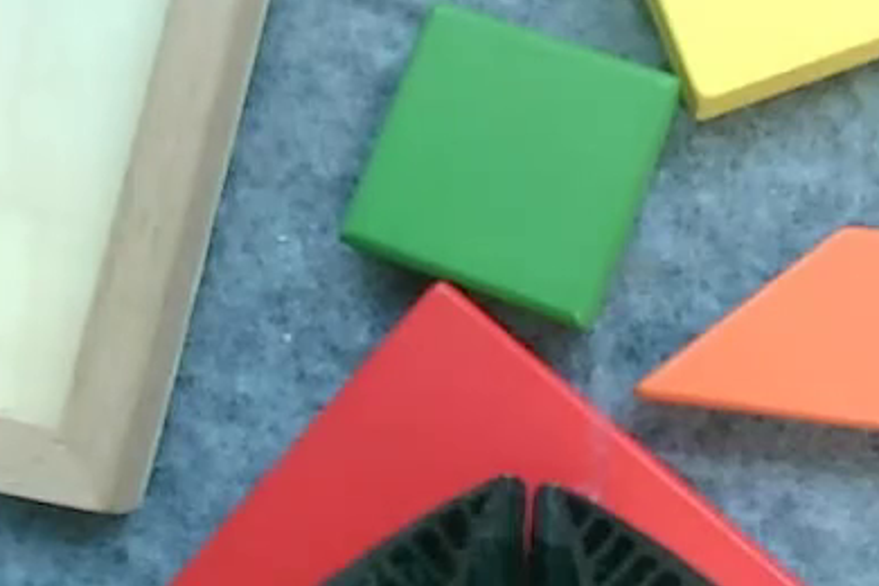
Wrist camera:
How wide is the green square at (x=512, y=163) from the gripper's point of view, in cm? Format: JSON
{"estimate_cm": 3.6}
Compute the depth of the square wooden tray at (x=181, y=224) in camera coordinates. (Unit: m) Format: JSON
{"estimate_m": 0.132}
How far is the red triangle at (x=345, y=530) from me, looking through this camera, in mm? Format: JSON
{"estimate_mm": 127}
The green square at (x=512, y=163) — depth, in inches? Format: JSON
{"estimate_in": 5.2}
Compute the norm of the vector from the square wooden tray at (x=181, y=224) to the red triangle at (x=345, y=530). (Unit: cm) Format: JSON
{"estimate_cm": 4.5}
